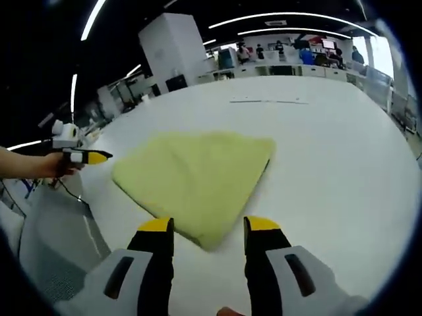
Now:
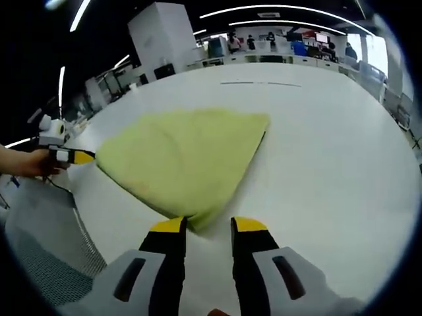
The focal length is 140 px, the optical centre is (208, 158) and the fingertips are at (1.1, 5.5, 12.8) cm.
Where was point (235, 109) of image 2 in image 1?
[243, 134]
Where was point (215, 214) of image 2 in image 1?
[223, 233]
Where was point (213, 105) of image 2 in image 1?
[222, 129]
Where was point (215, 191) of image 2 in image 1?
[222, 213]
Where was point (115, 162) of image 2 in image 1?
[130, 179]
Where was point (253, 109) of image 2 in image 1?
[260, 134]
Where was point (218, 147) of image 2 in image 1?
[225, 174]
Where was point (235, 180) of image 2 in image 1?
[241, 202]
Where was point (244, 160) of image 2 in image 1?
[249, 186]
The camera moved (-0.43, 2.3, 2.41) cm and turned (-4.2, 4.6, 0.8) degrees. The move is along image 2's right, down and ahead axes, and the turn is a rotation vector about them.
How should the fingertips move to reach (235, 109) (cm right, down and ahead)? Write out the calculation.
Match in image 1: (243, 134)
Lens distortion: too large to triangulate
Depth by eye ≈ 28.1 cm
Right of the camera ≈ 5.9 cm
Down from the camera ≈ -10.4 cm
Offset = (right, down, depth) - fingertips = (5.9, -10.4, 28.1) - (1.1, 5.5, 12.8) = (4.8, -15.9, 15.3) cm
Between the fingers? no
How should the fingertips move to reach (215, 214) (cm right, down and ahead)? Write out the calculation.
Match in image 1: (223, 233)
Lens distortion: too large to triangulate
Depth by eye ≈ 12.7 cm
Right of the camera ≈ 0.7 cm
Down from the camera ≈ 5.4 cm
Offset = (right, down, depth) - fingertips = (0.7, 5.4, 12.7) - (1.1, 5.5, 12.8) = (-0.4, -0.1, -0.1) cm
Between the fingers? yes
